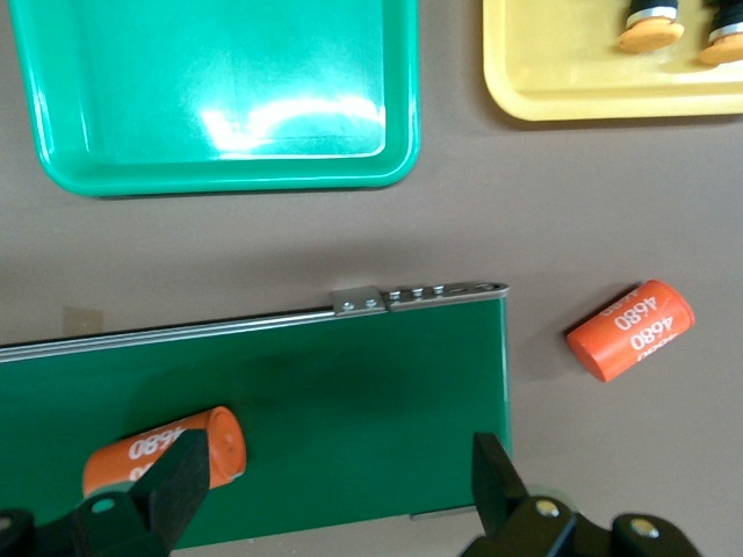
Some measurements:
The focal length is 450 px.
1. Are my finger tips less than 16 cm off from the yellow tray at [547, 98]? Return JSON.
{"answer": false}
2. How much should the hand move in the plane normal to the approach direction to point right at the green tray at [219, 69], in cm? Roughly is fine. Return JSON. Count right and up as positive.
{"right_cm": -10, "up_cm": 19}
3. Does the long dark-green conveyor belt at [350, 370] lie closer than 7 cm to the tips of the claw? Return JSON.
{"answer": false}
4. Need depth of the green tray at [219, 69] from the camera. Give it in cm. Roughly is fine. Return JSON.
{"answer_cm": 31}
